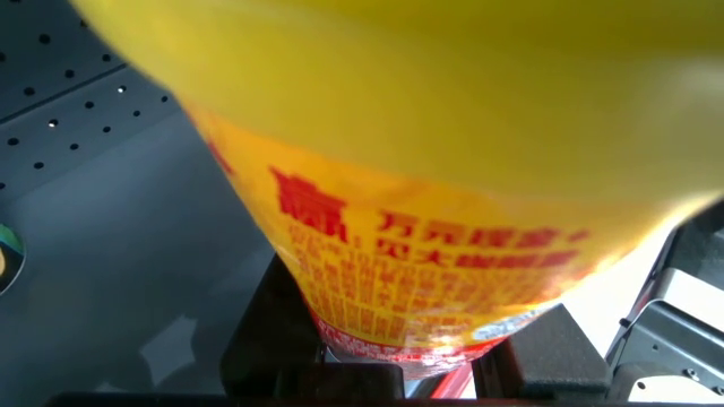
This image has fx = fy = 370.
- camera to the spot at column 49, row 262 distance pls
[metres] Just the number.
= 0.225
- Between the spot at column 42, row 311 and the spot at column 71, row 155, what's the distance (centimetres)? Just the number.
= 10.4
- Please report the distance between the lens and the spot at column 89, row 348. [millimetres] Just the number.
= 207
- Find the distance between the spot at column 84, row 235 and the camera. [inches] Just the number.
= 9.3
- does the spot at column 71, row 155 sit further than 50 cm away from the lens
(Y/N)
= N
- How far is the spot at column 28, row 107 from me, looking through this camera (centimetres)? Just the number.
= 21.8
